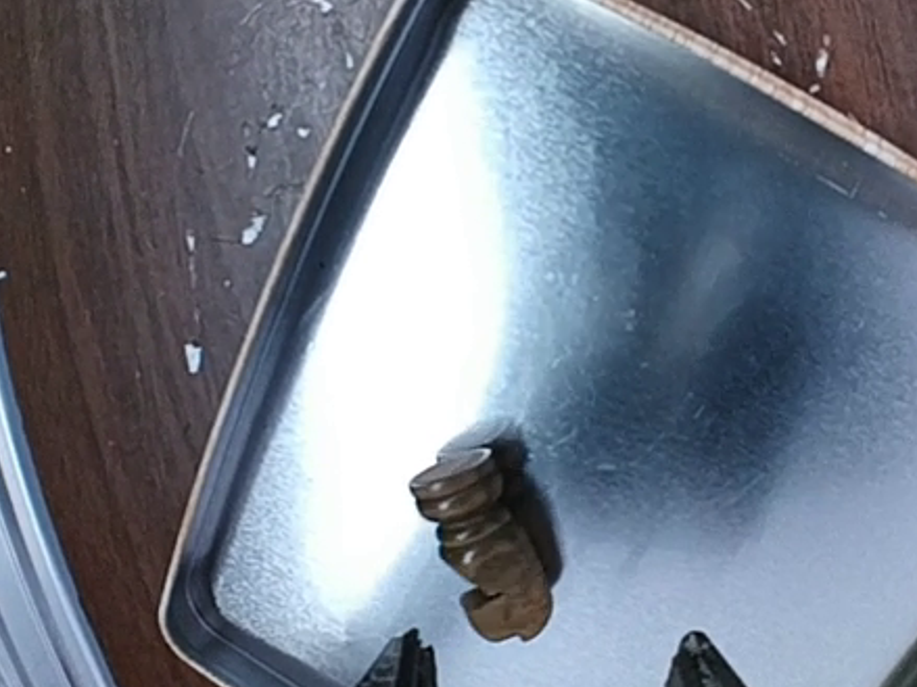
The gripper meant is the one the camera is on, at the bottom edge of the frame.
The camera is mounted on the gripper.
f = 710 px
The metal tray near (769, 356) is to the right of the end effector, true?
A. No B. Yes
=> B.
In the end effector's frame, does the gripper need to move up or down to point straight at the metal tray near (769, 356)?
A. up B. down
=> A.
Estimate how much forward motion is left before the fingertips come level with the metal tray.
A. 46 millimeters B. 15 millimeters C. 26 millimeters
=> A.
